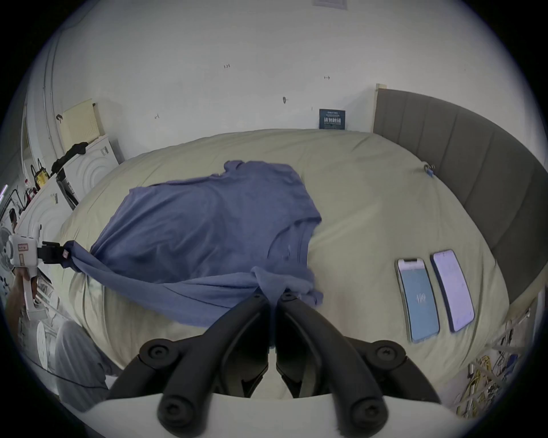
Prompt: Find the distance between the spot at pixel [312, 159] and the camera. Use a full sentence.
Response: The spot at pixel [312, 159] is at a depth of 51.1 cm.

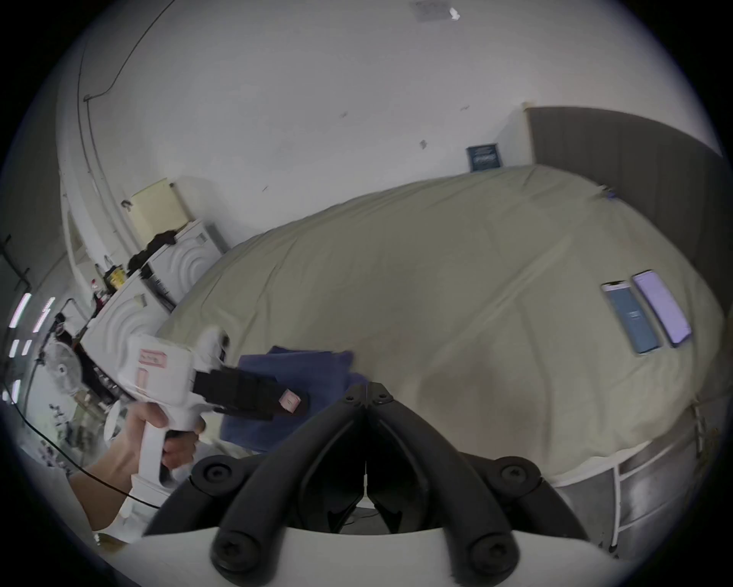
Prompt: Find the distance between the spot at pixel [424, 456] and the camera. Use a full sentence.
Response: The spot at pixel [424, 456] is at a depth of 5.3 cm.

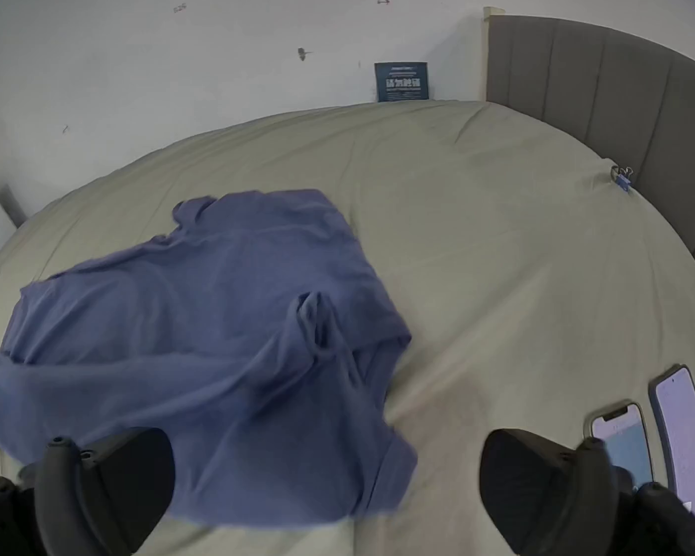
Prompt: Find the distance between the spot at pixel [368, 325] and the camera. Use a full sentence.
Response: The spot at pixel [368, 325] is at a depth of 21.5 cm.

